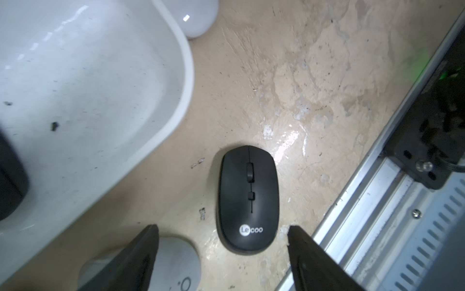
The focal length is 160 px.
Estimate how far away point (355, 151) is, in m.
0.18
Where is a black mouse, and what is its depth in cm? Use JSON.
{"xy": [249, 190], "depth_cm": 13.9}
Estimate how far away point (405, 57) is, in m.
0.18
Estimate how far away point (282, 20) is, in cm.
16.5
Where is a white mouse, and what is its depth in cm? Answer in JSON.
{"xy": [194, 14], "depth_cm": 12.8}
